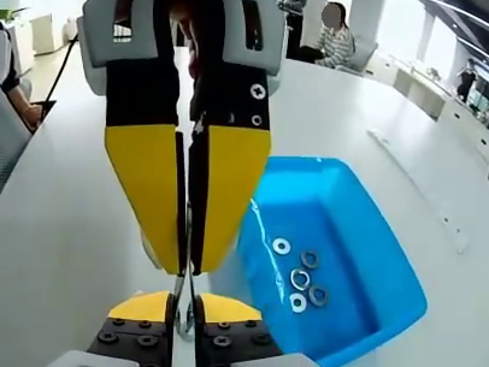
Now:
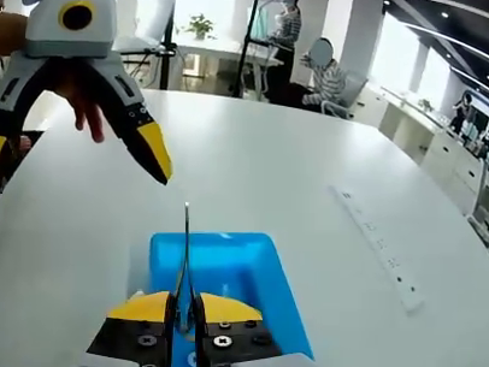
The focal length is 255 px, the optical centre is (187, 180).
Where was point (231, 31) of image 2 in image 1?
hidden
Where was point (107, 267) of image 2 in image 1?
hidden
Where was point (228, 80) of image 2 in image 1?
hidden
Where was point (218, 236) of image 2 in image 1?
[300, 159]
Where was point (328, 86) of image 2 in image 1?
[339, 48]
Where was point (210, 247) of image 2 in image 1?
[288, 173]
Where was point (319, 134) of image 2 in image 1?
[346, 89]
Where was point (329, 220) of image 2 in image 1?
[376, 162]
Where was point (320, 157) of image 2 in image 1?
[353, 107]
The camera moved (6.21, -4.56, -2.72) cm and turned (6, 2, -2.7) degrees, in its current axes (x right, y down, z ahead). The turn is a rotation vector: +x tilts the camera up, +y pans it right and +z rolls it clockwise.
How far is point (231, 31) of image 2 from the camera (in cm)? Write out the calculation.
Same point in image 1: hidden, so can't triangulate
Estimated depth: about 347.5 cm
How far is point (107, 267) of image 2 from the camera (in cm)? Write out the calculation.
Same point in image 1: hidden, so can't triangulate
Estimated depth: about 25.1 cm
